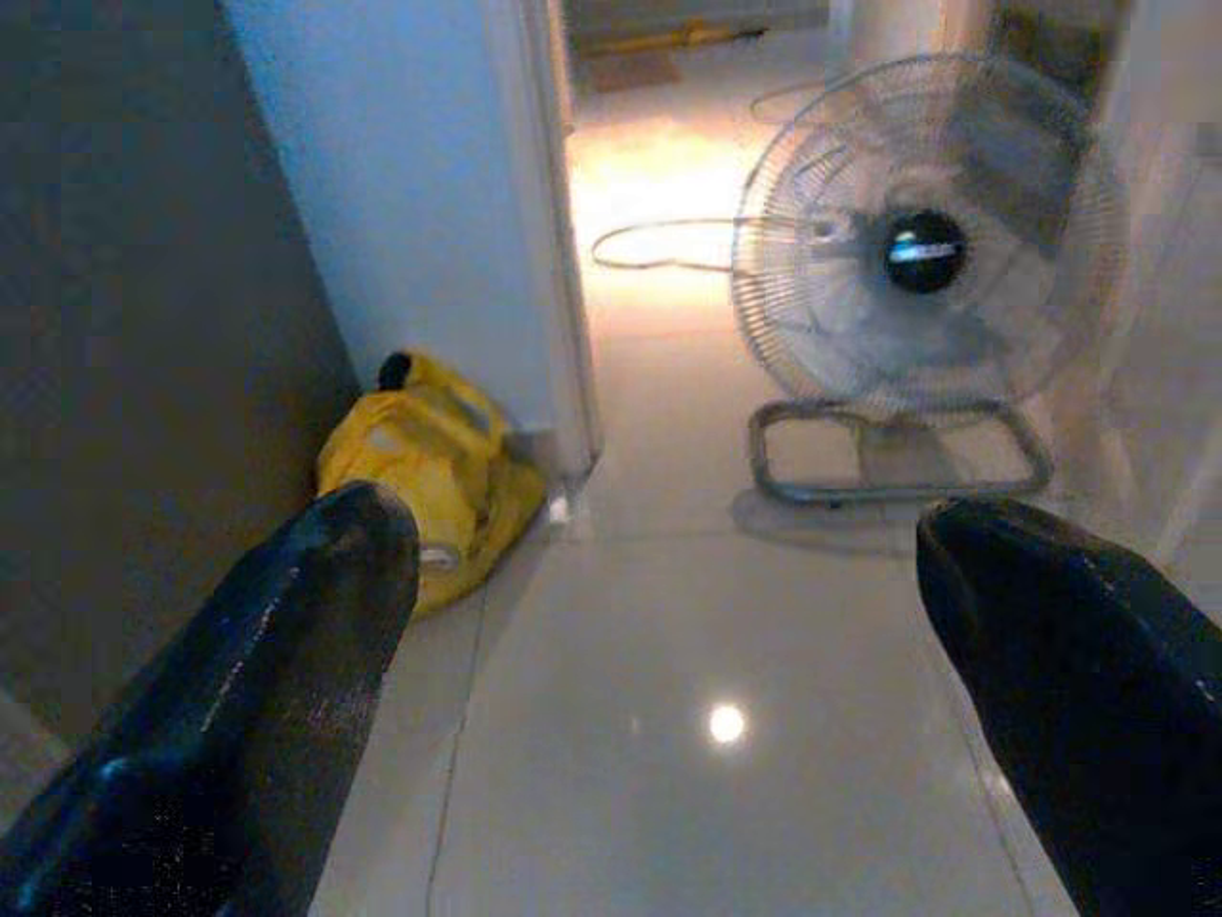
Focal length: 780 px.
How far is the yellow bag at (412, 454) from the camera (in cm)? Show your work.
Real size ~ 26.9 cm
Edge pixels: (365, 394), (497, 560)
Size in pixels = sqrt((497 - 365)**2 + (560 - 394)**2) = 212 px
Distance = focal length * real size / size in pixels = 780 * 26.9 / 212 = 99.0 cm
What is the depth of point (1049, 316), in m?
0.969
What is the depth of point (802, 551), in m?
1.034
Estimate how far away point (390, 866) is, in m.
0.791
